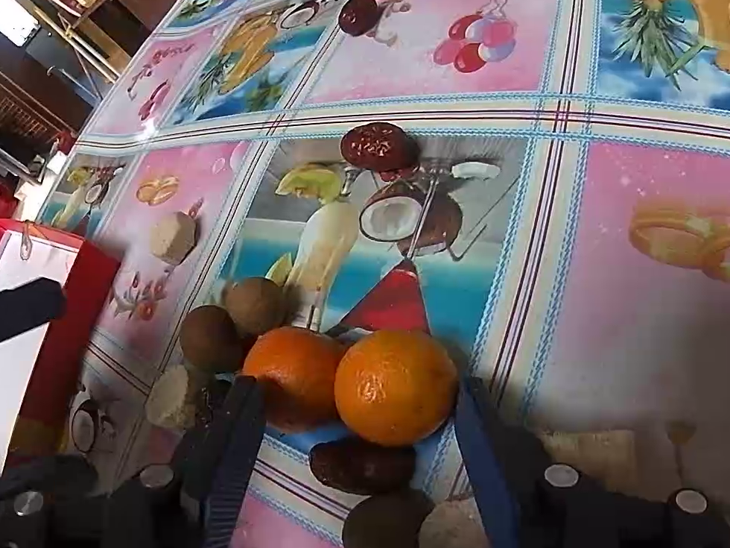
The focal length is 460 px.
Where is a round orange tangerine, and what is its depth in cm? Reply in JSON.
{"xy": [395, 388], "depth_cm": 10.8}
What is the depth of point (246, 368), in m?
0.131
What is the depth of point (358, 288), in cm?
16.1
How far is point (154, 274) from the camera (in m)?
0.231
